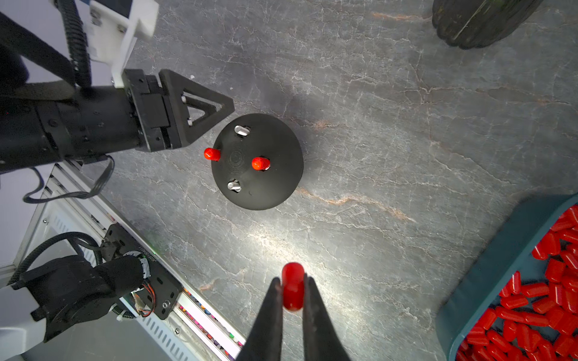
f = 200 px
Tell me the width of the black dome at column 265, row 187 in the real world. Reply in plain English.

I'd put it at 4.2 inches.

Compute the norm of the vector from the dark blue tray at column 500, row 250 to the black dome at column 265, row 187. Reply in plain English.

The distance is about 10.7 inches.

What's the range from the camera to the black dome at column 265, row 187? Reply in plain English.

Approximately 8.9 inches.

